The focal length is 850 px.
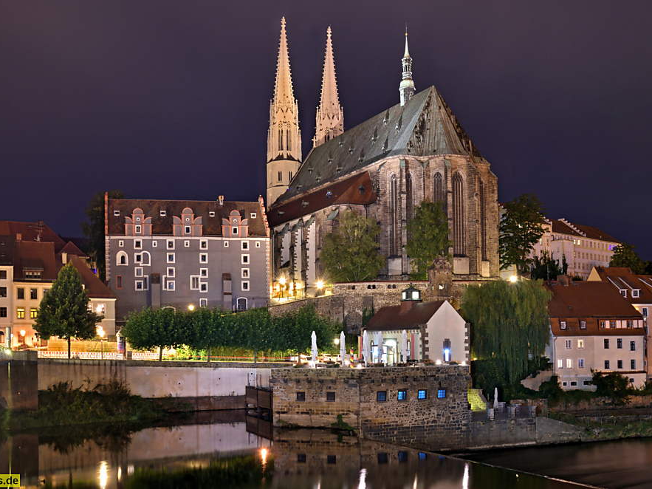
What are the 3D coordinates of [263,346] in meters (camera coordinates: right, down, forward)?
(-4.07, 6.71, 55.42)

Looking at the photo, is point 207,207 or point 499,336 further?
point 207,207

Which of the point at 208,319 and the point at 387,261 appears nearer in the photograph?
the point at 208,319

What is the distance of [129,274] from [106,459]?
36.2 m

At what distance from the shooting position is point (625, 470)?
39.8 metres

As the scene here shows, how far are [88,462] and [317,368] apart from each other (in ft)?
38.2

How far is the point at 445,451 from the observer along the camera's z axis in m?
41.6

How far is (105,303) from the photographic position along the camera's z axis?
67033 mm

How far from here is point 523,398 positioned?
52096 millimetres

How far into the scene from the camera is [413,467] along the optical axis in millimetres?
37396

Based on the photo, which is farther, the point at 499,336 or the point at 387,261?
the point at 387,261

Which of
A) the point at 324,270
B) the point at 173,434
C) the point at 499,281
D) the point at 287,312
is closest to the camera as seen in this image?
the point at 173,434

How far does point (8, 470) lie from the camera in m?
33.8

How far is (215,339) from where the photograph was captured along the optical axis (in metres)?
55.4

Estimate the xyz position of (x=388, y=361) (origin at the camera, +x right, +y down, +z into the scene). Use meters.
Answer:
(3.74, 6.97, 50.40)

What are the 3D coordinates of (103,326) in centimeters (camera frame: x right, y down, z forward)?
(-1767, 647, 6678)

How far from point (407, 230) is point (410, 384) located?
36.1 metres

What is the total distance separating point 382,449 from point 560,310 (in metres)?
25.3

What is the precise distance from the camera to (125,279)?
73.2 meters

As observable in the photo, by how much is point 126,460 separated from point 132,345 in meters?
17.1

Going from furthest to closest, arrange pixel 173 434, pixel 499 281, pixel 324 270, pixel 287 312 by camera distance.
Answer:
pixel 324 270, pixel 287 312, pixel 499 281, pixel 173 434

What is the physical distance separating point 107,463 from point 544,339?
29012 millimetres

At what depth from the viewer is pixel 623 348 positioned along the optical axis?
196 ft
